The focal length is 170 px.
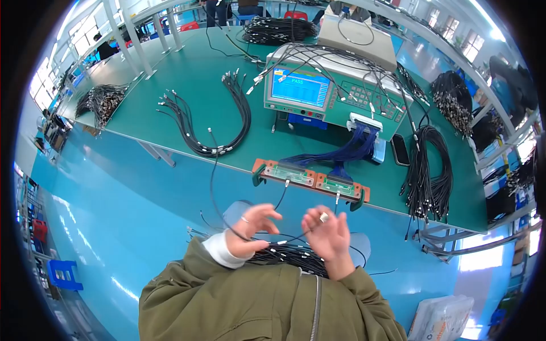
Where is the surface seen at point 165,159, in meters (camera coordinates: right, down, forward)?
(-0.959, -0.125, 1.193)

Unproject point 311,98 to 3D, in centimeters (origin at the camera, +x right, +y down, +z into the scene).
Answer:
(8.2, -21.6, 45.4)

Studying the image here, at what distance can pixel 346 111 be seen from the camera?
454 mm

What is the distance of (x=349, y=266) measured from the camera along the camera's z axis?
1.078 ft

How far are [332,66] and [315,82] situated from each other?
6.6 cm

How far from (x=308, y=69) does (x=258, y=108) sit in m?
0.269

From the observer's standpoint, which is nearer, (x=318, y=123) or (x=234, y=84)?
(x=318, y=123)

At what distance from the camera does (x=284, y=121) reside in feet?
1.944

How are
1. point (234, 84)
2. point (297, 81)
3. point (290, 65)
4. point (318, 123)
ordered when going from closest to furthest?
point (290, 65) → point (297, 81) → point (318, 123) → point (234, 84)

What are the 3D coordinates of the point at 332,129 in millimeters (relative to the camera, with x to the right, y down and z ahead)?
(177, -161, 585)

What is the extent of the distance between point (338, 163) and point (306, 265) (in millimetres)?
331

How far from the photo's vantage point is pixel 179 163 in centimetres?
124.6

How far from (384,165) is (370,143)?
0.169m

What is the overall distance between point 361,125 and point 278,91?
25.4 centimetres

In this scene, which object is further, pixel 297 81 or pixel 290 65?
pixel 297 81

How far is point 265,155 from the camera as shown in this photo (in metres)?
0.528

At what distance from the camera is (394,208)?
1.617 feet

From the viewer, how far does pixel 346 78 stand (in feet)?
1.259

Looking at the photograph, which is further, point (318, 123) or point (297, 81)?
point (318, 123)

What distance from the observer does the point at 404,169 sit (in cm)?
54.7

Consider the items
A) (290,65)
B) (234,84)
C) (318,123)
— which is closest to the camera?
(290,65)

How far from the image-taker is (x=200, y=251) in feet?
0.962

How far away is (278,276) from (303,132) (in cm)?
44.9
